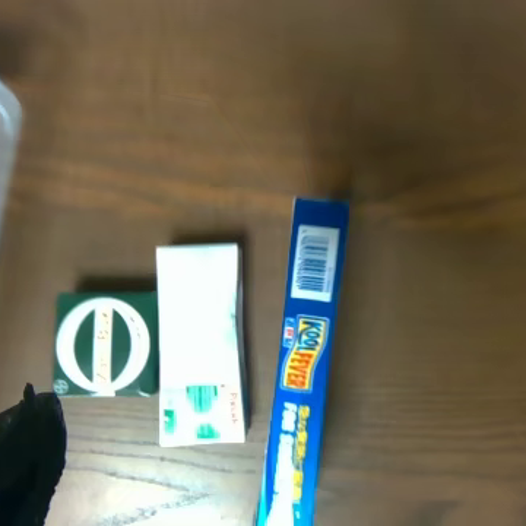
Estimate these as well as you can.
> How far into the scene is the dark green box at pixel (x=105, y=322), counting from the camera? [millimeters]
290 mm
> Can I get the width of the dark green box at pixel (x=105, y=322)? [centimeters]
6.2 cm
